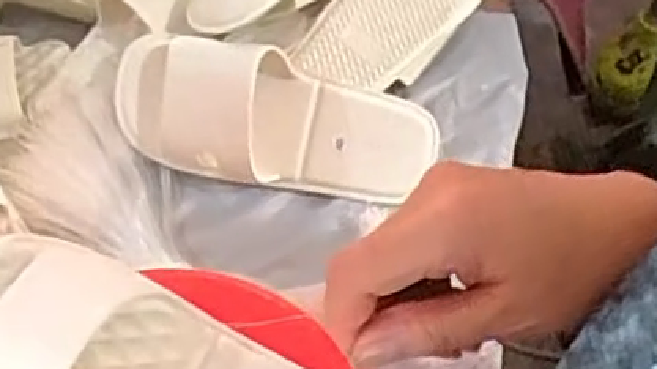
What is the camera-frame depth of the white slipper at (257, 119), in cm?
85.1
